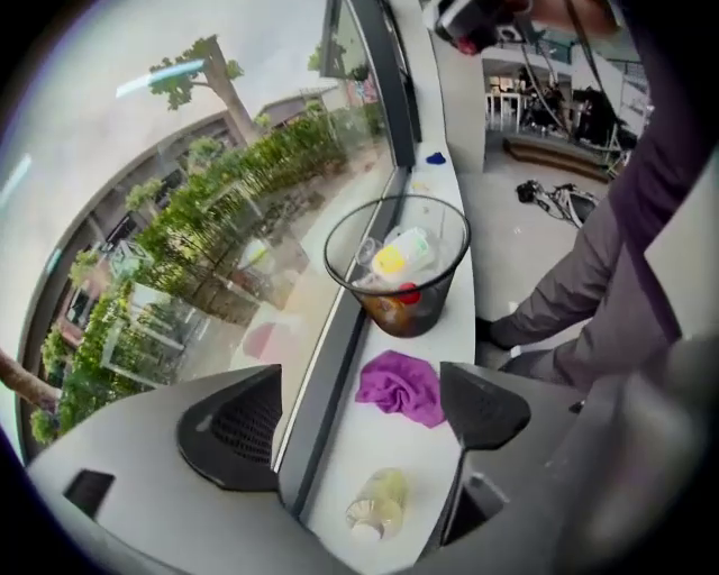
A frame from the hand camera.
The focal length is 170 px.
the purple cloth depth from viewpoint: 29 centimetres
